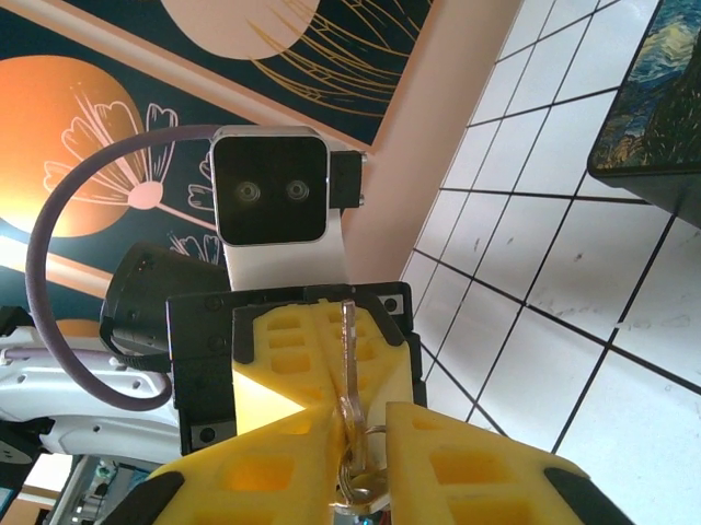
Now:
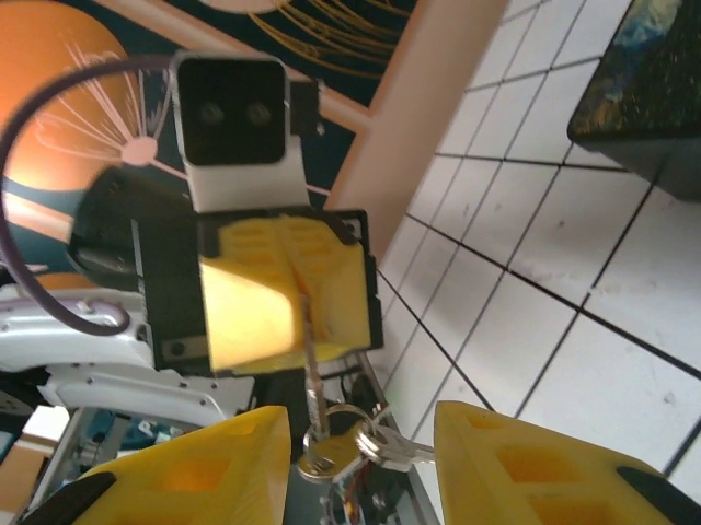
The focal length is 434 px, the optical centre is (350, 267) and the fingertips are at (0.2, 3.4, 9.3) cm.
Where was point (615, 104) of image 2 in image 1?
[637, 140]
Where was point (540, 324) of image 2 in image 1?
[566, 361]
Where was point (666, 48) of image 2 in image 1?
[687, 84]
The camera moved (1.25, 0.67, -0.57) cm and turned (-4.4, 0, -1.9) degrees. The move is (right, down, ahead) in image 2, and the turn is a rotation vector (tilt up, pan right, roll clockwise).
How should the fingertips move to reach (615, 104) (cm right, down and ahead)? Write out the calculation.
Same point in image 1: (637, 140)
Lens distortion: small
Without the rotation = (637, 140) rotated by (4.4, 0, 1.9) degrees = (649, 113)
Disparity in x = 649 - 615 = 34 px
Pixels from centre = 649 - 350 = 299 px
Depth = (focal length × move right - pixels from centre × move ahead) / disparity = (434 × 1.25 - 299 × (-0.57)) / 34 = (542.5 - (-170.43)) / 34 = 712.93 / 34 = 21.0 cm
Right of the camera = (x - centre x) × depth / focal length = (615 - 350) × 21.0 / 434 = 12.8 cm
Down from the camera = (y - centre y) × depth / focal length = (104 - 267) × 21.0 / 434 = -7.9 cm
From the fingertips = (right, down, depth) - fingertips = (12.8, -7.9, 21.0) - (0.2, 3.4, 9.3) = (12.6, -11.3, 11.7) cm
If I closed now, would that point be between the fingertips? no
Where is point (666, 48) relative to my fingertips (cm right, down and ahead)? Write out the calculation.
Same point in image 1: (687, 84)
Lens distortion: small
Without the rotation = (687, 84) rotated by (4.4, 0, 1.9) degrees = (706, 55)
Disparity in x = 706 - 666 = 40 px
Pixels from centre = 706 - 350 = 356 px
Depth = (focal length × move right - pixels from centre × move ahead) / disparity = (434 × 1.25 - 356 × (-0.57)) / 40 = (542.5 - (-202.92)) / 40 = 745.42 / 40 = 18.6 cm
Right of the camera ≈ 13.7 cm
Down from the camera ≈ -9.5 cm
From the fingertips = (right, down, depth) - fingertips = (13.7, -9.5, 18.6) - (0.2, 3.4, 9.3) = (13.5, -12.9, 9.3) cm
If I closed now, would that point be between the fingertips? no
